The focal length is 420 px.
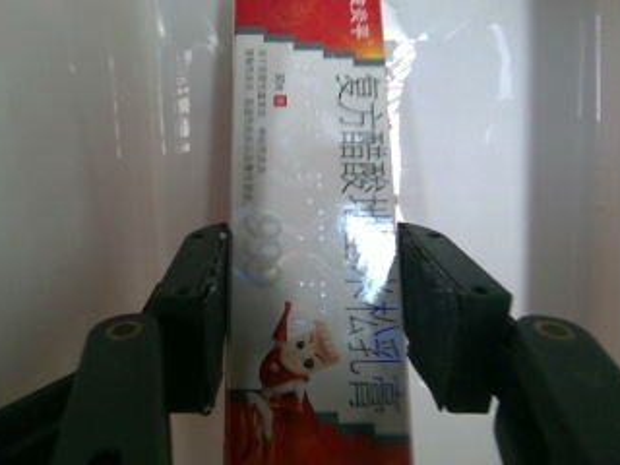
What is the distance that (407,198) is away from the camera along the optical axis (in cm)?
15.0

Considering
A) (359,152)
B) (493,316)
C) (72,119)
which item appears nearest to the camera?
(493,316)

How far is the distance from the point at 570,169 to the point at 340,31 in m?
0.101

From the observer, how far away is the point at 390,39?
14.3 cm

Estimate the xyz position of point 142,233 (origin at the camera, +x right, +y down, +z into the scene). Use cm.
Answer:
(-6.0, 0.0, 14.6)

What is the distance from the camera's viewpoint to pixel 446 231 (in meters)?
0.152

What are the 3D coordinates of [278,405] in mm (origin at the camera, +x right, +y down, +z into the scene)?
(-7, 37, 89)

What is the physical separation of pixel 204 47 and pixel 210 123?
25mm

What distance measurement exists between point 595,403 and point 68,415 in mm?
69

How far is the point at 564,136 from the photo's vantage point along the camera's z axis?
151 millimetres

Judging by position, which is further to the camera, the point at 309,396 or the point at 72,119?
the point at 72,119

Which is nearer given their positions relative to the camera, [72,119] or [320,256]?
[320,256]

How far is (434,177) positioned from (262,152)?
2.97 inches

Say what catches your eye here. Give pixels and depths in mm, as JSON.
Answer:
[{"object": "long red-and-white printed carton", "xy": [312, 241], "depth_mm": 96}]

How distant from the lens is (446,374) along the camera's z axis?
0.081 metres

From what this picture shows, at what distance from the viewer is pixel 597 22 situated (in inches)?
5.74

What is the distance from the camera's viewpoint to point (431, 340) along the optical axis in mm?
86

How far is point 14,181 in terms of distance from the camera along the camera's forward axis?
5.50 inches
